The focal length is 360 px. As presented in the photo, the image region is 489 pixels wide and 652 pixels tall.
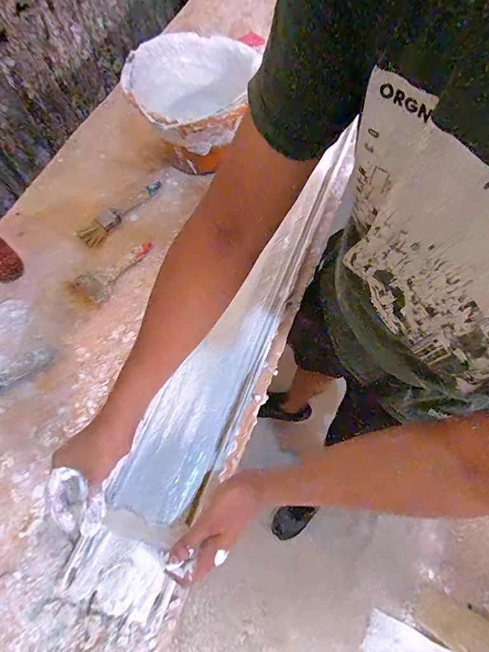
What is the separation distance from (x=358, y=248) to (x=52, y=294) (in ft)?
1.770

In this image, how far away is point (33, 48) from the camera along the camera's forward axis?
1102 mm

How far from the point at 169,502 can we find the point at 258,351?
248 millimetres

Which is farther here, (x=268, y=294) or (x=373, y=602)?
(x=373, y=602)

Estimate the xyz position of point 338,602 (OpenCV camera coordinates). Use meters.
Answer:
(0.307, 0.898, 1.157)

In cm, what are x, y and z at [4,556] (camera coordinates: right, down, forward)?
(-32.3, 31.1, 48.0)

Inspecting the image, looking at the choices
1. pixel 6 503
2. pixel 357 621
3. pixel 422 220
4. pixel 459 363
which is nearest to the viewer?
pixel 422 220

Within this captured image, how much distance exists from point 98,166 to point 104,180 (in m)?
0.046

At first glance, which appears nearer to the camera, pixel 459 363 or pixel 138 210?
pixel 459 363

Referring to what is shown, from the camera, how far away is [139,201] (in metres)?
0.726

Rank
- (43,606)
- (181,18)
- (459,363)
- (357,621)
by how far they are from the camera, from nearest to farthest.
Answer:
(459,363) < (43,606) < (181,18) < (357,621)

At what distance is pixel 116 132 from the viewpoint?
0.793 m

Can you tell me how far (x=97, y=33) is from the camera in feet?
4.295

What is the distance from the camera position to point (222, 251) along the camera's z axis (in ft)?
1.237

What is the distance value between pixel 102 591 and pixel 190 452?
184 mm

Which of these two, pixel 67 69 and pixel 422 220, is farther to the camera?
pixel 67 69

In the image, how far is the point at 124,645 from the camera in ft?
1.459

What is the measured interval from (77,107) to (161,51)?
899 millimetres

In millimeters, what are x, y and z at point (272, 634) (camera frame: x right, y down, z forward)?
(86, 958, 1105)

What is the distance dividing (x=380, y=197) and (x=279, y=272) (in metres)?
0.330

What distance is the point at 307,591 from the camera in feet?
3.845

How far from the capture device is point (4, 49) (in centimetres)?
102.6

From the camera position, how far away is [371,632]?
44.32 inches
